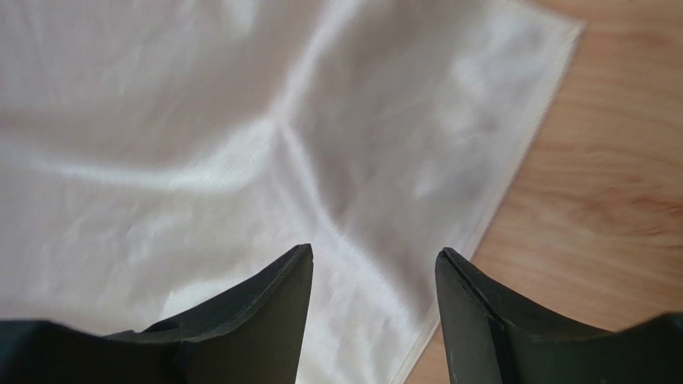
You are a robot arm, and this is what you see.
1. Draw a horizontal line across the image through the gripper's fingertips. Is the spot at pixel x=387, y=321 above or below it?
below
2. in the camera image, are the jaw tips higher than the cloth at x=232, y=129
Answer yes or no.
no
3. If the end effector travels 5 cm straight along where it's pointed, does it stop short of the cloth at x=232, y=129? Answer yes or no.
yes
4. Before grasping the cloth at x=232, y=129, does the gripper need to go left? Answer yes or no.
yes
